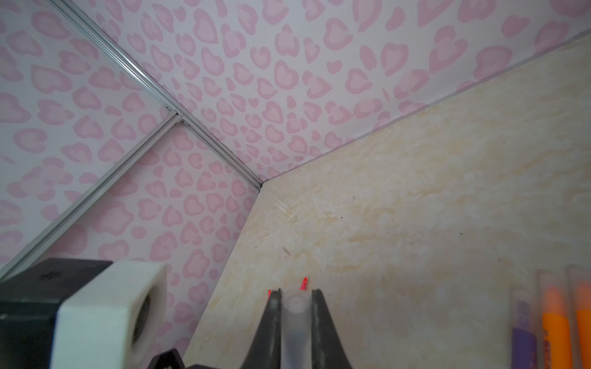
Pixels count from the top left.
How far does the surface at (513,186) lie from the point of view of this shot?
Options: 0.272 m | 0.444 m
0.272 m
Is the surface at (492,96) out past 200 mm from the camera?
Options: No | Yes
Yes
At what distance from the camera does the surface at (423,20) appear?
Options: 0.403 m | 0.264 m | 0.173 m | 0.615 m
0.403 m
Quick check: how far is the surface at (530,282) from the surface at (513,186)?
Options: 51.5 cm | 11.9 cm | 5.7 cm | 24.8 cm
11.9 cm
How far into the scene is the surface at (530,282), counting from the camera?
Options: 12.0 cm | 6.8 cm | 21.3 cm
21.3 cm
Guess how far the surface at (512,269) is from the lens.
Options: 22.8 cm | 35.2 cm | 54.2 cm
22.8 cm
